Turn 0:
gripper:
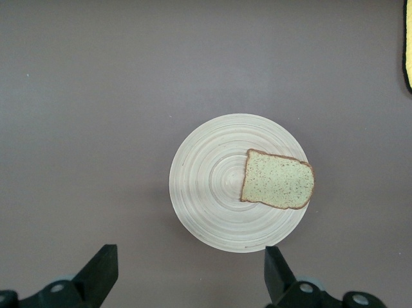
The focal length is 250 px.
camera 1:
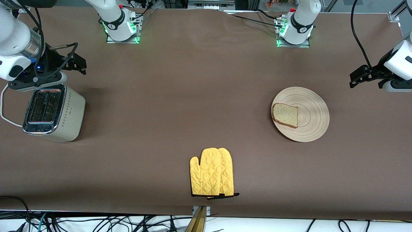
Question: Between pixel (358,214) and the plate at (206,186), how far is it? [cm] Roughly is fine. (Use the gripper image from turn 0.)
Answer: 35cm

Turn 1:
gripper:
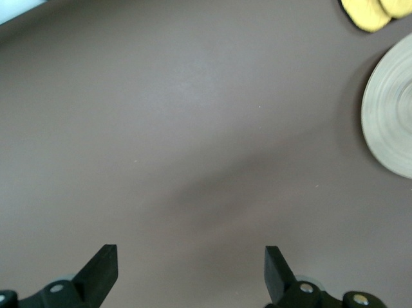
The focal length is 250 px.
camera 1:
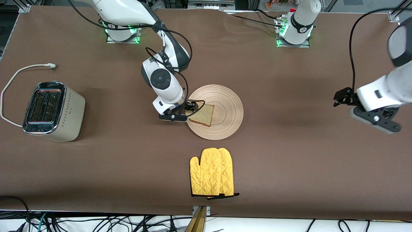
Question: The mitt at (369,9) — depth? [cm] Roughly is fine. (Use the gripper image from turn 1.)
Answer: 46cm

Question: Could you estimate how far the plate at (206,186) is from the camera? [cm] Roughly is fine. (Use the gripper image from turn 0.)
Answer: 55cm

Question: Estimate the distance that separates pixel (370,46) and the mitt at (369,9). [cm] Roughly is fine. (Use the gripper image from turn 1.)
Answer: 6cm

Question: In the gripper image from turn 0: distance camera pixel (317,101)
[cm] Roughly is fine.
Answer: 53cm

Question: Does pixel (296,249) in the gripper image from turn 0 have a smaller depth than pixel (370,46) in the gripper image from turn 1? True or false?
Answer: False

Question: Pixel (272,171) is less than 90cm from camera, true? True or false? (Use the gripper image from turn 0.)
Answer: True

